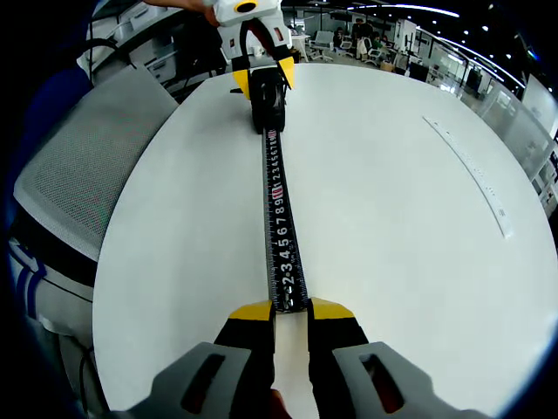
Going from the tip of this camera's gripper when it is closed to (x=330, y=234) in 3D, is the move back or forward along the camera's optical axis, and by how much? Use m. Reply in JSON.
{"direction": "forward", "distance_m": 0.026}

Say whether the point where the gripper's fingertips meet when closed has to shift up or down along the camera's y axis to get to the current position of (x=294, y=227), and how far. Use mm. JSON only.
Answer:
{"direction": "up", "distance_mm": 52}

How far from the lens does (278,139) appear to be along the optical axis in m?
0.21

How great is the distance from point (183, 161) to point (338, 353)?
26.6 centimetres

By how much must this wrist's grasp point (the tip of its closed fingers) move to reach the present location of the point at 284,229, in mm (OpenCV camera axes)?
(-5, -50, 16)

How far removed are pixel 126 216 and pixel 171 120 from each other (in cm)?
26.4

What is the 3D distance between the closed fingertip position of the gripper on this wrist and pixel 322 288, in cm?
2.4

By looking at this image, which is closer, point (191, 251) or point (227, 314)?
point (227, 314)

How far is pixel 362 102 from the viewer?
0.29m

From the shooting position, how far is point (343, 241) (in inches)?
5.80

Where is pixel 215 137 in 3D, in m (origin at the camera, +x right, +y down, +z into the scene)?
(-0.105, -0.115, 0.245)

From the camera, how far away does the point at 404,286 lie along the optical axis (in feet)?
0.40

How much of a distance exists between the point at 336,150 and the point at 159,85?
48.7cm

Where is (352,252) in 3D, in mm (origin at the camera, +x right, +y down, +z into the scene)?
(54, 31, 141)

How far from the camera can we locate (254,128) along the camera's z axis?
247 mm

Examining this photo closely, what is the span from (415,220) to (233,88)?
1.559ft

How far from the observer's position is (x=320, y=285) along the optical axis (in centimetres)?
12.9

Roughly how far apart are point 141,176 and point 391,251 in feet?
1.10

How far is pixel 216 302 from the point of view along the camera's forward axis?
0.413 ft

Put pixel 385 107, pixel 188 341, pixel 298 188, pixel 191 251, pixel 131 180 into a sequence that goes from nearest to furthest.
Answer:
1. pixel 188 341
2. pixel 191 251
3. pixel 298 188
4. pixel 131 180
5. pixel 385 107

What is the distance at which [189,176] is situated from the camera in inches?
7.99

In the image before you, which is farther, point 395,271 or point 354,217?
point 354,217

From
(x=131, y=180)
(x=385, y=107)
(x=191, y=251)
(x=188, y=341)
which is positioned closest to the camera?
(x=188, y=341)

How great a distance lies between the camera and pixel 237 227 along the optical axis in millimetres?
161

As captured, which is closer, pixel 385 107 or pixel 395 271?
pixel 395 271

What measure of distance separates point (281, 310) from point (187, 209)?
138 mm

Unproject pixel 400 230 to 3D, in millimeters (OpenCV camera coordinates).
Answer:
(106, 14, 148)
